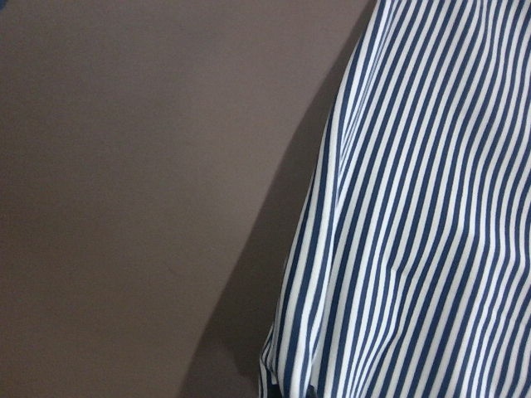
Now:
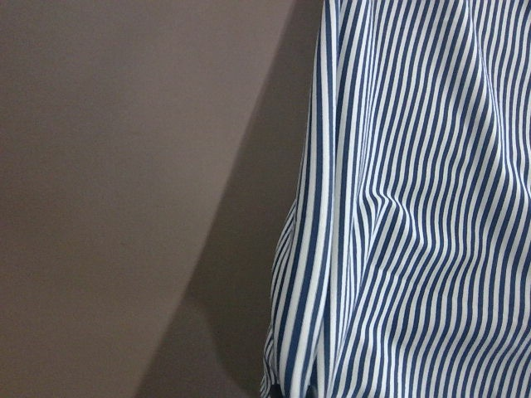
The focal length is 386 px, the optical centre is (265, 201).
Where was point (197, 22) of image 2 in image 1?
[264, 20]
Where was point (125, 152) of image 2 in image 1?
[179, 165]
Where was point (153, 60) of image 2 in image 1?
[213, 61]
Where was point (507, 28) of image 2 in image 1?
out of view
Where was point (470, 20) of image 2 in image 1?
out of view
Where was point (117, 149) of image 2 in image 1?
[170, 162]
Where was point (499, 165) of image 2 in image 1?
out of view
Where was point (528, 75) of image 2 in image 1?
out of view
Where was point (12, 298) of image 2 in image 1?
[45, 331]
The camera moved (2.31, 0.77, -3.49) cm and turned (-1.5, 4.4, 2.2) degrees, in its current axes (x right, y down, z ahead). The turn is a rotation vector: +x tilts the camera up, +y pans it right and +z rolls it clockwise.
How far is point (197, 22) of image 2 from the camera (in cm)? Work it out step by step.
In image 1: (264, 20)
Lens distortion: small
Corrected for the turn = (264, 20) rotated by (1.5, -4.4, -2.2) degrees = (227, 8)
Shift in x = 227 − 197 = 30 px
Pixels from centre = 227 − 265 = -38 px
Depth = (focal length × move right − pixels from centre × move ahead) ÷ shift = (386 × 2.31 − (-38) × (-3.49)) ÷ 30 = (891.66 − 132.62) ÷ 30 = 759.04 ÷ 30 = 25.3 cm
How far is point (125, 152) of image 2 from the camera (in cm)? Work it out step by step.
In image 1: (179, 165)
Lens distortion: small
Corrected for the turn = (179, 165) rotated by (1.5, -4.4, -2.2) degrees = (145, 158)
Shift in x = 145 − 125 = 20 px
Pixels from centre = 145 − 265 = -120 px
Depth = (focal length × move right − pixels from centre × move ahead) ÷ shift = (386 × 2.31 − (-120) × (-3.49)) ÷ 20 = (891.66 − 418.8) ÷ 20 = 472.86 ÷ 20 = 23.6 cm
